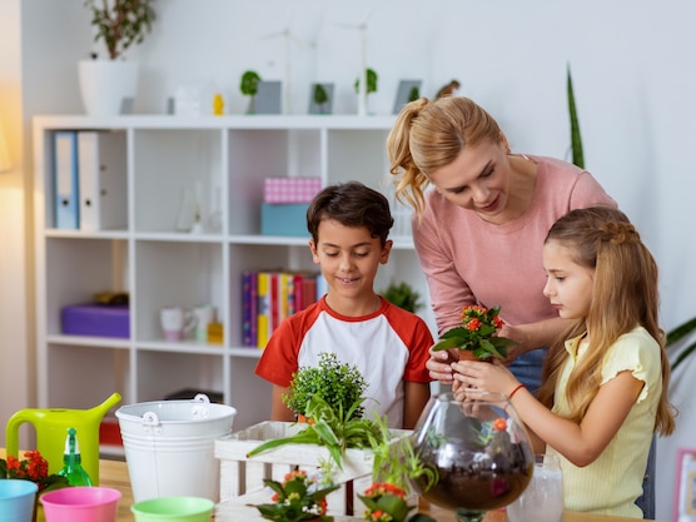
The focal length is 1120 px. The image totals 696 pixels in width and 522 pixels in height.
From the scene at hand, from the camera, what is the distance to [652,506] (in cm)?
238

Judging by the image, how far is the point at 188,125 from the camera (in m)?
3.98

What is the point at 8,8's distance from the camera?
4.10m

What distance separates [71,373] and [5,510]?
2841mm

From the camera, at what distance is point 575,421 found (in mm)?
1925

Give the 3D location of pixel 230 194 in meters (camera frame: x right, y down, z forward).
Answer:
(-0.41, -0.23, 3.93)

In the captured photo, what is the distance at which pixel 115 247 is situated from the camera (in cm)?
455

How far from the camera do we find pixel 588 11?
3.78 m

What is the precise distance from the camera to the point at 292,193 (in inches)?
155

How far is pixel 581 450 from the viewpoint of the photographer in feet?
6.13

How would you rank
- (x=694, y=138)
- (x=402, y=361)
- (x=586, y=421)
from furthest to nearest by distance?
(x=694, y=138), (x=402, y=361), (x=586, y=421)

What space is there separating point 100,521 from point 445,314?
1161 mm

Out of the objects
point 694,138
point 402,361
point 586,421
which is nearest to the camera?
point 586,421

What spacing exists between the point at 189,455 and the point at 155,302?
2568 mm

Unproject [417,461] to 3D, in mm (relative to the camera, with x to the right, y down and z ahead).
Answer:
(91, 263, 1473)

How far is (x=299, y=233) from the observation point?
3924 millimetres

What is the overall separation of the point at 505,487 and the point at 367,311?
966 millimetres

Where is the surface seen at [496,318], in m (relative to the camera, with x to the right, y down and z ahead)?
(0.25, 0.10, 1.86)

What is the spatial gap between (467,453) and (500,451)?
0.14 feet

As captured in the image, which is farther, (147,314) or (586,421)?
(147,314)

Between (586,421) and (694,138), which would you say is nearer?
(586,421)

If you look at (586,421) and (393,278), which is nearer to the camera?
(586,421)

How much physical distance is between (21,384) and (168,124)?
45.0 inches
